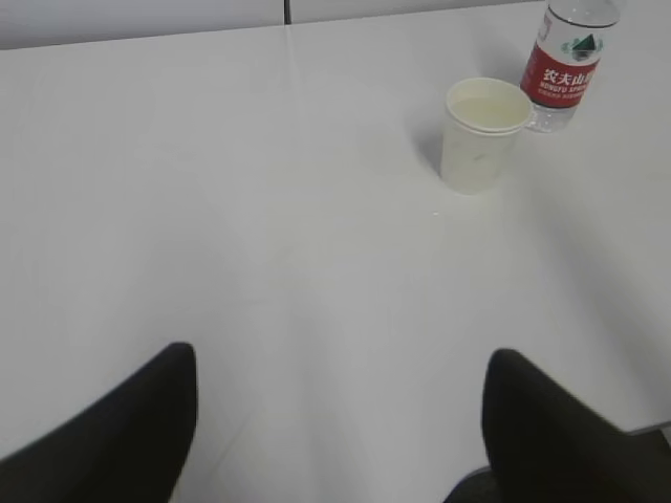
If the bottle @ (x=571, y=39) were knocked straight sideways toward the closer of the photo's left and right edges, which edge would it head for, right or left?
=> right
Where, right or left, would the cup be in a left-right mirrored copy of the picture?
=> left
A person stands in front of the camera, facing it. Which of their hands, left or right, is nearer to the bottle @ (x=571, y=39)?
=> left
